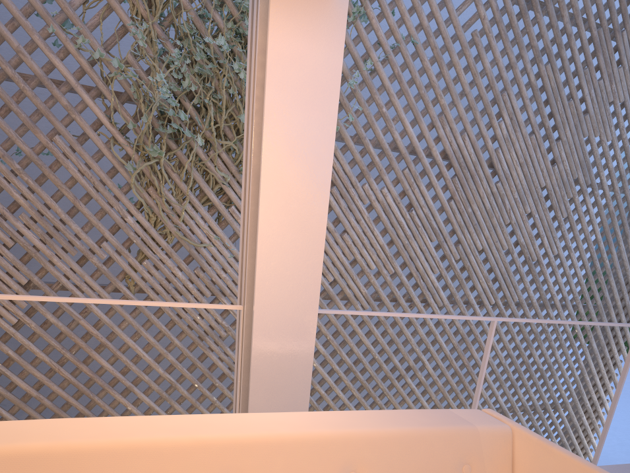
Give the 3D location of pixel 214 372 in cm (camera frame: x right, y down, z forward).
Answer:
(-80, 100, 421)

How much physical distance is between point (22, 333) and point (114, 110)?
195 cm

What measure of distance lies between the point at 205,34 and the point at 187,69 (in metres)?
0.17

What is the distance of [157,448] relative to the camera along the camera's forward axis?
78cm

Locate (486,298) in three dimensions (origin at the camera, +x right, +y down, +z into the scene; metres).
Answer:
(1.09, 0.37, 3.59)

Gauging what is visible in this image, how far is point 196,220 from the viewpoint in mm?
2568

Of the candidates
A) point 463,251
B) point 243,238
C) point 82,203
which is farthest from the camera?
point 463,251

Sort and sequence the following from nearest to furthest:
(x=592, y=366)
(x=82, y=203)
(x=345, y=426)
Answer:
(x=345, y=426) → (x=82, y=203) → (x=592, y=366)

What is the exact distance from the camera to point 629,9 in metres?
5.24

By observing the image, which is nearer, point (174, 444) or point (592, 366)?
point (174, 444)

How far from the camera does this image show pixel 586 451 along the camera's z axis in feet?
14.1

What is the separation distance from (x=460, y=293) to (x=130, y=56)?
3276mm

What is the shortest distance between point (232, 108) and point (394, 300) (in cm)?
136

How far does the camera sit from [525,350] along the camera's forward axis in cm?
388

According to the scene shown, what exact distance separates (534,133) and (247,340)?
2.84 m

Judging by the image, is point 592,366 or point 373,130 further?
point 592,366

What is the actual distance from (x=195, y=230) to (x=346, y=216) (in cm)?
81

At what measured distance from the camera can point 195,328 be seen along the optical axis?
9.03ft

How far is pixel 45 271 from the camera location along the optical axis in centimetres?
251

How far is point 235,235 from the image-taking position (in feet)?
9.49

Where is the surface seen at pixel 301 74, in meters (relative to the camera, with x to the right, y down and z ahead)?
(-0.03, -0.28, 1.22)

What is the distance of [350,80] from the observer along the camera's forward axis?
3023 mm
